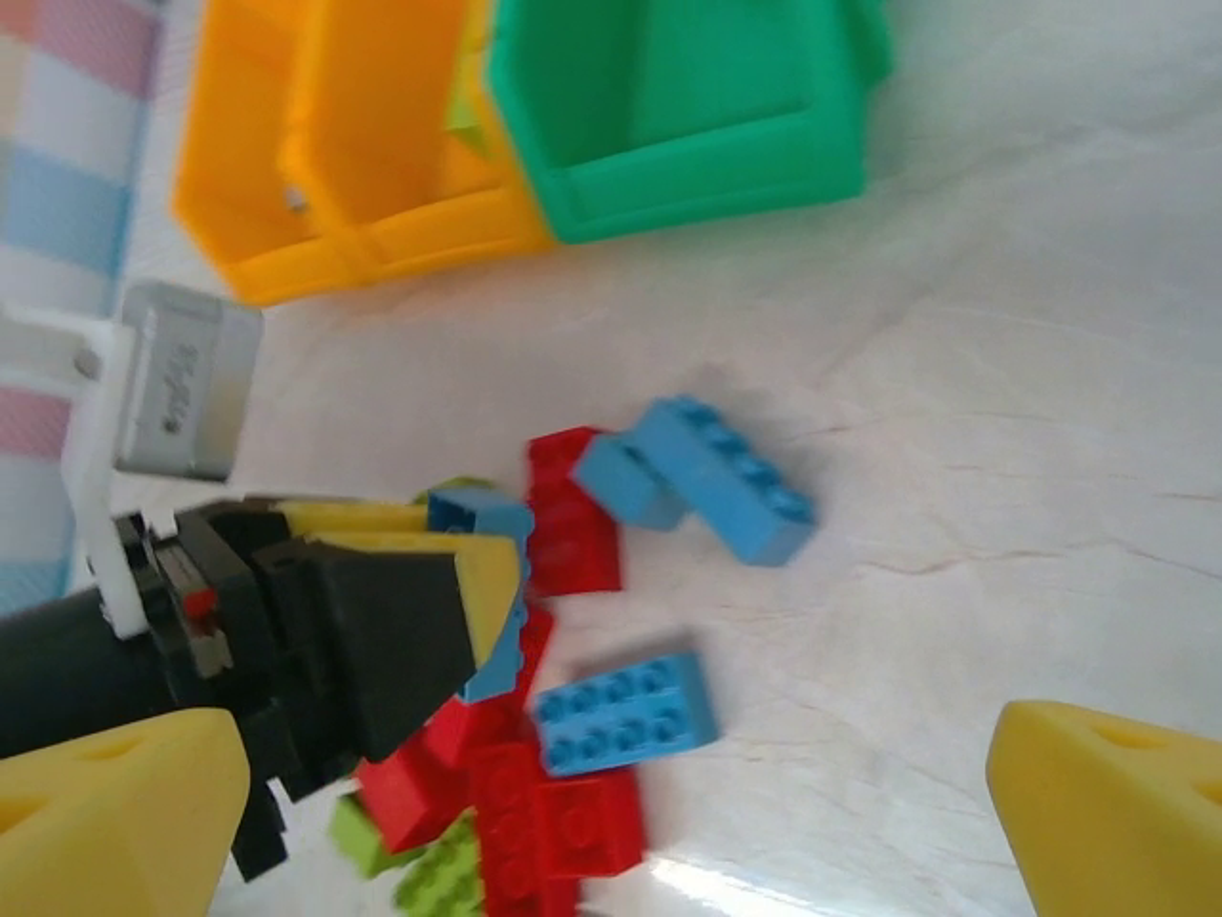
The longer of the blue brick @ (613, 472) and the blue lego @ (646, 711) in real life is the blue lego.
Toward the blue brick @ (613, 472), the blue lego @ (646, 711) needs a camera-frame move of 11 millimetres left, 82 millimetres up and 8 millimetres forward.
